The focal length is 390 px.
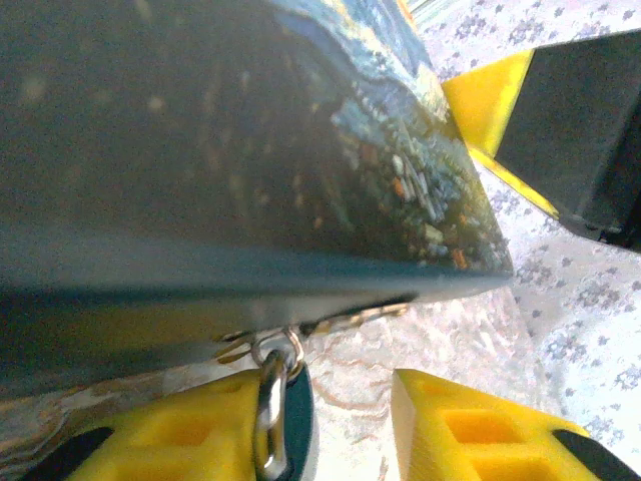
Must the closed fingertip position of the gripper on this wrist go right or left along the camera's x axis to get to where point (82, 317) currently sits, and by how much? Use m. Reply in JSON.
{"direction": "left", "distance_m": 0.022}

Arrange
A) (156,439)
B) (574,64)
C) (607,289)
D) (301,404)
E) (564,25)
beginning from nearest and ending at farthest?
(156,439) → (301,404) → (574,64) → (607,289) → (564,25)

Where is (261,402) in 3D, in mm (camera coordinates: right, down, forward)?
(-12, 31, 75)

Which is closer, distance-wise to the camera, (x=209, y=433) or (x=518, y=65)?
(x=209, y=433)

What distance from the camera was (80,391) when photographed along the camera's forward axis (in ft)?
0.264

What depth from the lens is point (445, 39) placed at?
2.200ft

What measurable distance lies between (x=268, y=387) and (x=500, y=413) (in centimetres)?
4.4

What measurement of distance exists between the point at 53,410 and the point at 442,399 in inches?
2.95

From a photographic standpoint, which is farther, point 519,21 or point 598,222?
point 519,21

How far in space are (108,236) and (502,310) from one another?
1.587ft

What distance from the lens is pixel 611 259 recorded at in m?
0.539

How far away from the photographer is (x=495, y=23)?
2.057 ft

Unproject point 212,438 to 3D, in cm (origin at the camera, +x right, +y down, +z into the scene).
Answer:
(-1.8, 3.1, 6.1)

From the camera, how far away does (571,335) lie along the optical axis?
561mm

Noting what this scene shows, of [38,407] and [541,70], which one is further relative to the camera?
[541,70]

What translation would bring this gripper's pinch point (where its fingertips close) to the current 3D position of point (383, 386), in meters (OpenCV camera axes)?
(0.025, 0.031, 0.086)

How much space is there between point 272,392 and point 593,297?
613 mm

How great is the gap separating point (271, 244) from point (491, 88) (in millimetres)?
119

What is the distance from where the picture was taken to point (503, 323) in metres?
0.433

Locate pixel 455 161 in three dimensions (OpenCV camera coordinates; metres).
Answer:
(0.036, -0.022, 0.109)

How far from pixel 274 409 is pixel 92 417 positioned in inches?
1.53

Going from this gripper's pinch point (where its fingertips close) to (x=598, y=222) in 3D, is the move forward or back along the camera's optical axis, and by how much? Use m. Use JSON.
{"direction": "forward", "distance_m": 0.034}

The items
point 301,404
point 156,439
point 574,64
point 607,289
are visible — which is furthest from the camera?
point 607,289

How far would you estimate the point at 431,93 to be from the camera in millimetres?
119

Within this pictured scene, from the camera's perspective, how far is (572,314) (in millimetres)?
561

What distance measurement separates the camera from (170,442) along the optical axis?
6.6 cm

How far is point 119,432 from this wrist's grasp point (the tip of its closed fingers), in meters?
0.046
